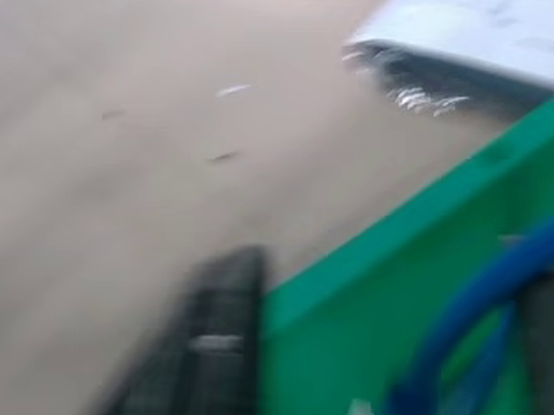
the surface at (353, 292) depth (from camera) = 0.17 m
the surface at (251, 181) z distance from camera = 0.31 m
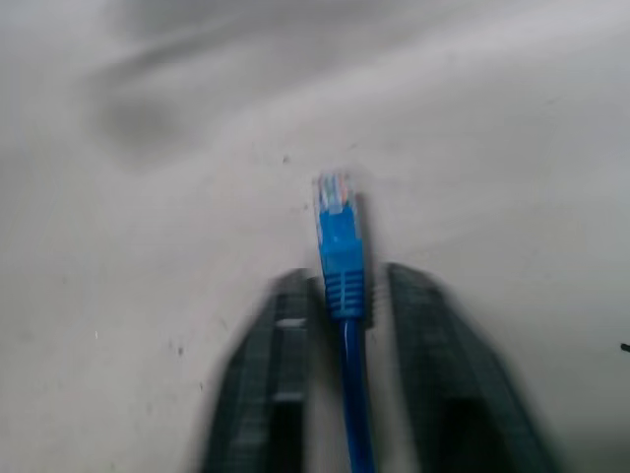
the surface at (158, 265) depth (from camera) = 0.11 m
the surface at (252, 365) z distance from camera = 0.07 m
